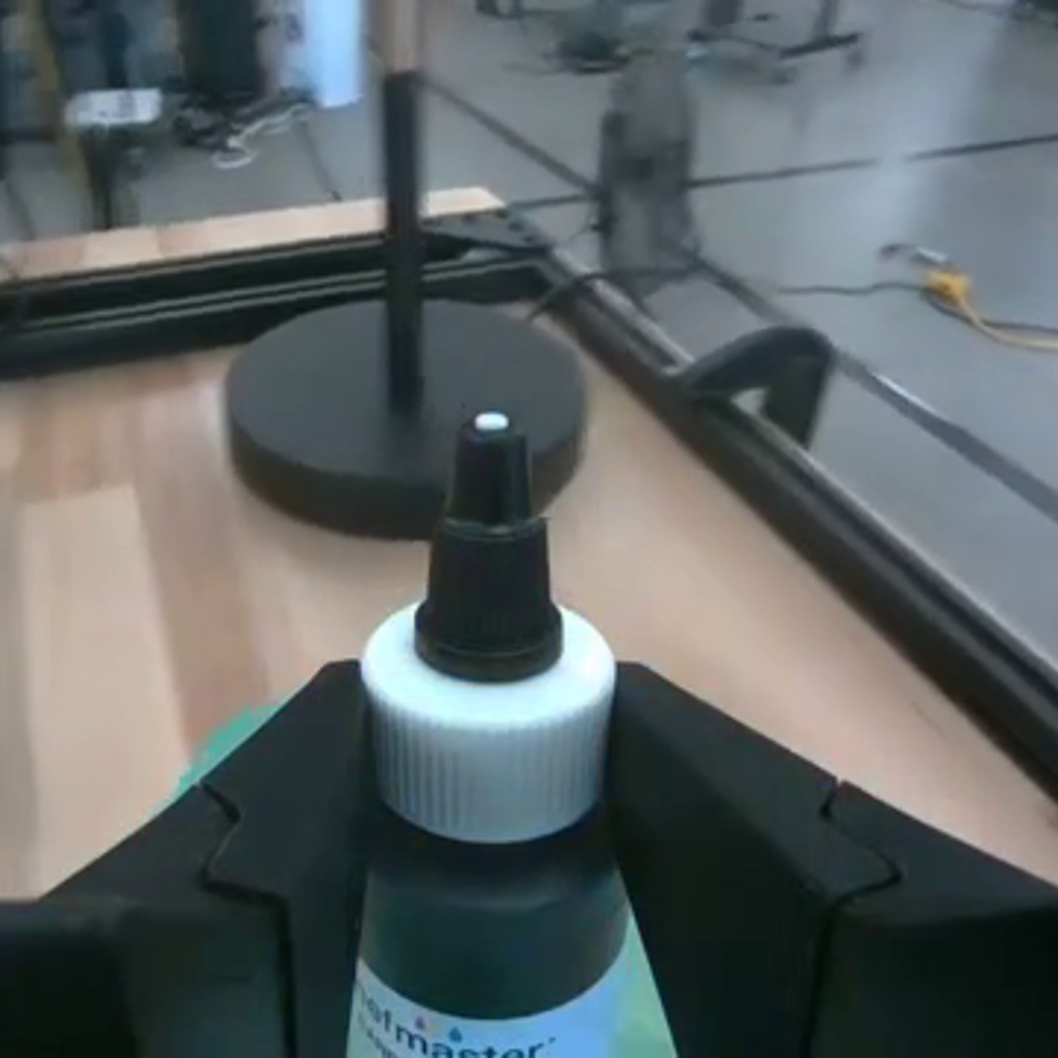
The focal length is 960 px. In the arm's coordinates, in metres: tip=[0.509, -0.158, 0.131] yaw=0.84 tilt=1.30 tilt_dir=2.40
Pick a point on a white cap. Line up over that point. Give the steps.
White cap: pixel (492, 747)
Going straight down, the gripper lands at: (485, 698)
Gap right in the picture ≈ -0.001 m
Gap up in the picture ≈ -0.016 m
Picture right, in the arm's axes = (cos(yaw), sin(yaw)) = (cos(0.84), sin(0.84)) = (0.667, 0.745)
Picture up, in the arm's axes = (-sin(yaw), cos(yaw)) = (-0.745, 0.667)
Move = gap right * picture right + gap up * picture up = -0.001 * (0.667, 0.745) + (-0.016) * (-0.745, 0.667) = (0.011, -0.011) m
Goal = tip + move = (0.509, -0.158) + (0.011, -0.011) = (0.520, -0.169) m
Length of the move = sqrt(0.011^2 + (-0.011)^2) = 0.016 m
Lined up before the move (within 0.02 m)? 0.016 < 0.02, so yes
